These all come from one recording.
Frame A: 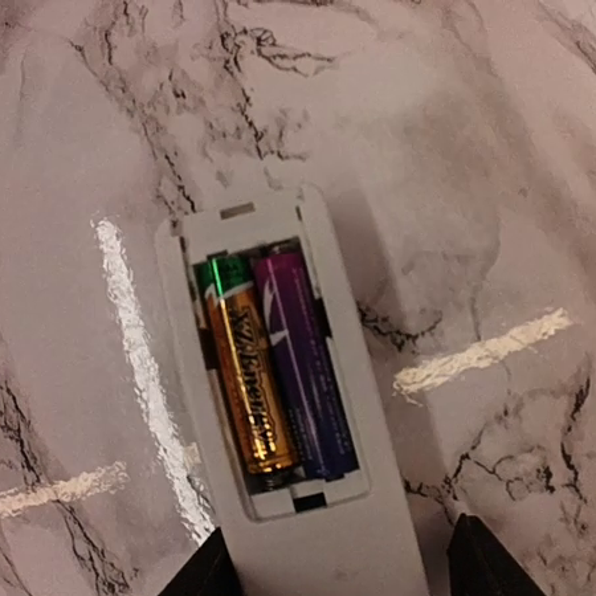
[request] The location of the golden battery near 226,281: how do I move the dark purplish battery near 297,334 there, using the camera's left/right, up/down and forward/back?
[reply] 1.4 centimetres to the left, 1.0 centimetres up, 0.1 centimetres forward
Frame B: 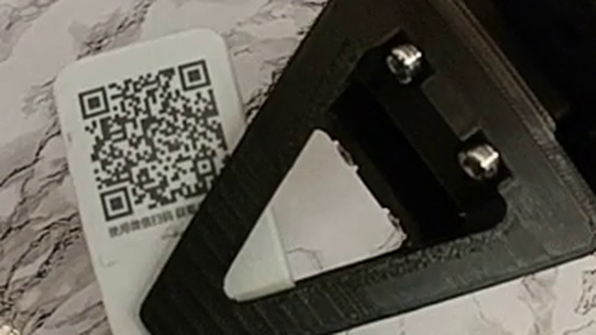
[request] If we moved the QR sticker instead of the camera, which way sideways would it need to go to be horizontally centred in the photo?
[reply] Right
